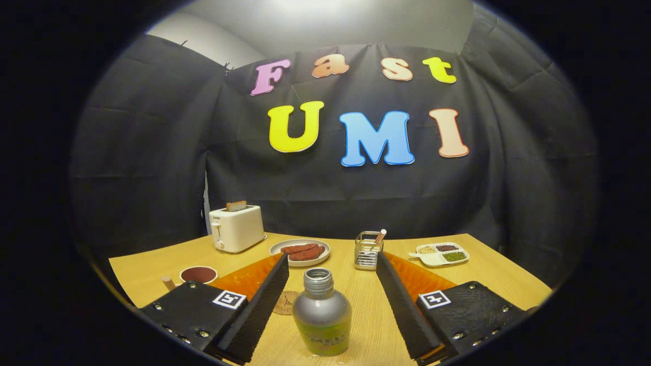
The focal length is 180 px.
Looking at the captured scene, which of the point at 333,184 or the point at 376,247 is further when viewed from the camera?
the point at 333,184

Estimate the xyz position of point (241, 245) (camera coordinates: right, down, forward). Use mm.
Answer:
(-283, 238, 528)

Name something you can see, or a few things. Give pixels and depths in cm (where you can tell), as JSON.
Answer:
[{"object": "white toaster", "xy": [236, 228], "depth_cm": 53.2}, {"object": "round cork coaster", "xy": [285, 304], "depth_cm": 26.3}, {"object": "wire holder", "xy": [369, 250]}, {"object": "small grey bottle", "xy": [322, 316]}, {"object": "wooden table", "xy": [491, 273]}, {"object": "cup", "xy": [198, 274]}]

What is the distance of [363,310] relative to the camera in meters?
0.247

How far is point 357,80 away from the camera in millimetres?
806

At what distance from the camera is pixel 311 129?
2.791ft

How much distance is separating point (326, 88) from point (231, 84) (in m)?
0.808

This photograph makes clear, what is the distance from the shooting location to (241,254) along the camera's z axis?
51.0 cm

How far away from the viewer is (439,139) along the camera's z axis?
2.244 ft

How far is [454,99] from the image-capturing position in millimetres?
660

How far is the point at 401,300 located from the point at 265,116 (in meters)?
1.069

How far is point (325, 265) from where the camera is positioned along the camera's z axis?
1.429 ft

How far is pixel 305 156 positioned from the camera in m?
0.848

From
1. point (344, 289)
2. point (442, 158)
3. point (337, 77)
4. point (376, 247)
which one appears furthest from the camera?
point (337, 77)

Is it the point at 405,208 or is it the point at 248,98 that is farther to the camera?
the point at 248,98

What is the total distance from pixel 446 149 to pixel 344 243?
2.089ft

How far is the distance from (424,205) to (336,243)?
0.421 m

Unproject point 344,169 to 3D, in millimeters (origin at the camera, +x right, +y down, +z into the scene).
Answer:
(83, -67, 794)
